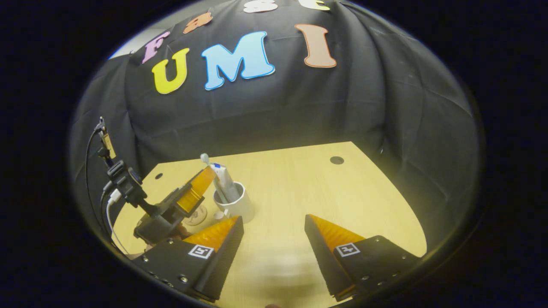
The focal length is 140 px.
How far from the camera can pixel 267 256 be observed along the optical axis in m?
0.213

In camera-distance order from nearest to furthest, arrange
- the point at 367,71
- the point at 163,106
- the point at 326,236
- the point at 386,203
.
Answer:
the point at 326,236 < the point at 386,203 < the point at 367,71 < the point at 163,106

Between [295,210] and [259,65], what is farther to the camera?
[259,65]

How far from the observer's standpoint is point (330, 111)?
21.83 inches

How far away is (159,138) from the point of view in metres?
0.645

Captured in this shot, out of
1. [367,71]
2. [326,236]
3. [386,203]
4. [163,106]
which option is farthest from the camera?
[163,106]

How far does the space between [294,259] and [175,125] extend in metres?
0.852

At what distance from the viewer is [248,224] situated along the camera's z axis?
0.293 metres

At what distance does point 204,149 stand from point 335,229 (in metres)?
0.726

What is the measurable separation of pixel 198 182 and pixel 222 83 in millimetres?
534

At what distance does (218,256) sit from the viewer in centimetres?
6.3

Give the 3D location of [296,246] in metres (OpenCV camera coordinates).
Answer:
(0.046, 0.207, 0.230)

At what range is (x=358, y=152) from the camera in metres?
0.505

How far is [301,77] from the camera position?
0.471 metres

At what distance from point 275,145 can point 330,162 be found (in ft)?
0.899

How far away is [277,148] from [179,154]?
1.972ft

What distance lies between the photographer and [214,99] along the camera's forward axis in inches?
21.42

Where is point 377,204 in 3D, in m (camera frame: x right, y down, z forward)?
(0.273, 0.139, 0.273)

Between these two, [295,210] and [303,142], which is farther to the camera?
[303,142]

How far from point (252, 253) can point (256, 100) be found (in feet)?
1.950

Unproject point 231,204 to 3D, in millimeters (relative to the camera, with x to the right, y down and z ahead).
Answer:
(-84, 101, 244)

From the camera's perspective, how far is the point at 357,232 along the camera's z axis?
0.736 feet
